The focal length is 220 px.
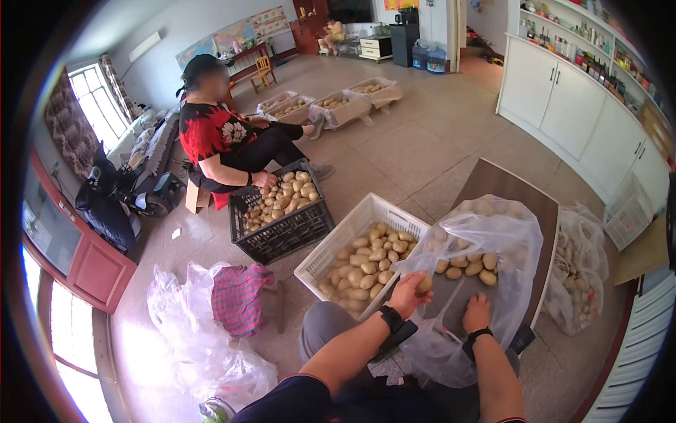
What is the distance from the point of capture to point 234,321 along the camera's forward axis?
0.74 meters

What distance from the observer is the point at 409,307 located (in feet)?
1.63

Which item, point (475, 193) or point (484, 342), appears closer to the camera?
point (484, 342)

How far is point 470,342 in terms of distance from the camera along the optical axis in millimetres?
462

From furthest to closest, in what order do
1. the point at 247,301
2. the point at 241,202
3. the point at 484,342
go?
the point at 241,202 → the point at 247,301 → the point at 484,342

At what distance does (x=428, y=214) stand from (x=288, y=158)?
2.797 feet

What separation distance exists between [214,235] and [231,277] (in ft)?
2.18

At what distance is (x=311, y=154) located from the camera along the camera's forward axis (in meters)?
1.62

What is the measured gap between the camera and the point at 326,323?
1.520 ft

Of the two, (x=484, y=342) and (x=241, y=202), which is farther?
(x=241, y=202)

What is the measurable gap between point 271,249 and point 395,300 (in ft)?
2.57

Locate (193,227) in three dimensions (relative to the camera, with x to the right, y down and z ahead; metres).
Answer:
(-1.284, 0.045, 1.393)

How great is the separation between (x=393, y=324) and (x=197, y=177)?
45.36 inches

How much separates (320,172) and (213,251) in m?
0.92

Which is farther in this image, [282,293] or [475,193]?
[282,293]

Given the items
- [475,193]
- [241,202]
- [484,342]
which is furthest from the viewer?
[241,202]

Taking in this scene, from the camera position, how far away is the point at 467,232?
2.049 feet

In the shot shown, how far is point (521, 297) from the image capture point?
0.51m

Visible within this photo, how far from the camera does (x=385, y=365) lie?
2.571 ft

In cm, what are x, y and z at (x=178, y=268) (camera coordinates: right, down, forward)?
(-125.3, 33.8, 114.8)

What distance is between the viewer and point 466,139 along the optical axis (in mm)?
1477

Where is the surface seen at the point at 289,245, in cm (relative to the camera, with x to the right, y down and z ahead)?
(-34.0, 12.4, 111.2)

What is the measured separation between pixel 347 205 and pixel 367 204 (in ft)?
1.14
